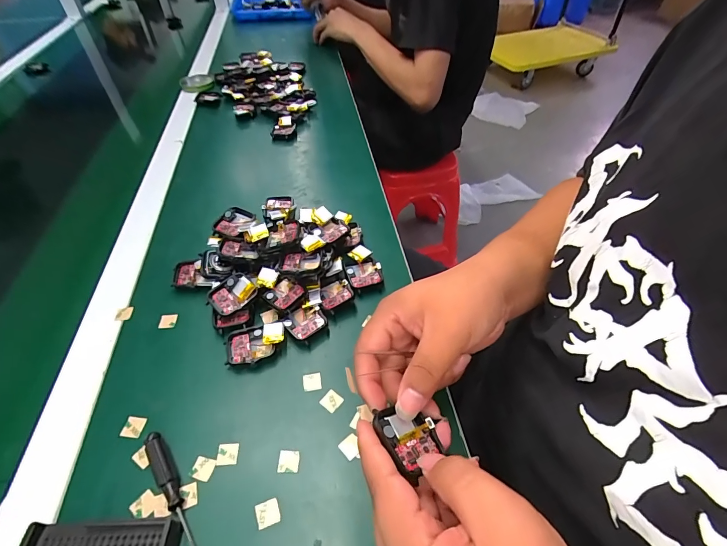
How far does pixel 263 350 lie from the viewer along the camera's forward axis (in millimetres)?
344

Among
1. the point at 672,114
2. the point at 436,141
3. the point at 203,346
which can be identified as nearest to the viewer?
the point at 672,114

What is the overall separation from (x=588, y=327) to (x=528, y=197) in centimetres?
161.4

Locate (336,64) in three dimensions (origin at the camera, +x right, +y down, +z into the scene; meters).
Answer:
(-0.061, -0.476, 0.858)

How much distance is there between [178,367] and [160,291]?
0.100 metres

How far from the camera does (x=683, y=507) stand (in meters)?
0.162

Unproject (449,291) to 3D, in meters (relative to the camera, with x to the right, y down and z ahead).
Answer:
(0.061, 0.013, 0.268)

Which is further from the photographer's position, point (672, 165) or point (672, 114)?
point (672, 114)

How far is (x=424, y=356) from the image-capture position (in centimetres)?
24.8

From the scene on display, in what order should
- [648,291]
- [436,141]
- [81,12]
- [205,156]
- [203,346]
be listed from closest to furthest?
1. [648,291]
2. [203,346]
3. [205,156]
4. [436,141]
5. [81,12]

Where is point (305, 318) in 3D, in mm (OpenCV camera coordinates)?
(-57, 45, 367)

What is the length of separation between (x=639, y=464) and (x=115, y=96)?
5.532 feet

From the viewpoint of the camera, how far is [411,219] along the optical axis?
5.142 feet

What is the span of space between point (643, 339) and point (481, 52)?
0.901 meters

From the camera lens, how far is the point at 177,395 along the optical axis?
1.056ft

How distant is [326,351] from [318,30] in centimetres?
87.5

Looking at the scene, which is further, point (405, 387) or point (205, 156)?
point (205, 156)

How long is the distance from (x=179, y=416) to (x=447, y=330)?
23.1cm

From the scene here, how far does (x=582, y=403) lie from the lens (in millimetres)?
243

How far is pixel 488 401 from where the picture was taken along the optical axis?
0.332m

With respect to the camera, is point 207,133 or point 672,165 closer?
point 672,165

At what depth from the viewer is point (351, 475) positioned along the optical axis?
278 millimetres

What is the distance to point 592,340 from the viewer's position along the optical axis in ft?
0.769
